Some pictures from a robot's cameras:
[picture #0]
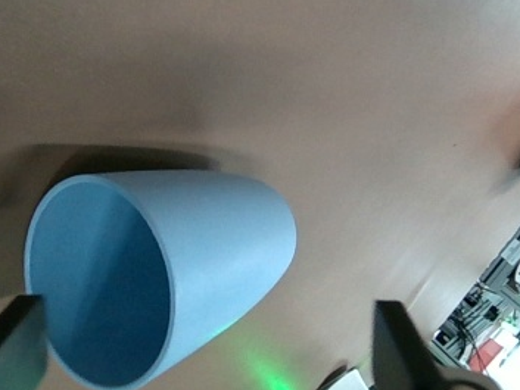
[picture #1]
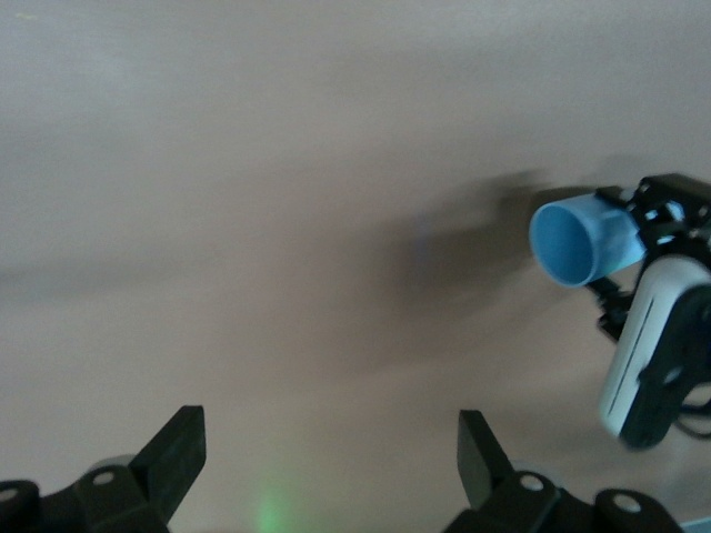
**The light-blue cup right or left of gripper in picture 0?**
left

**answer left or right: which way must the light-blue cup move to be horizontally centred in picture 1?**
left

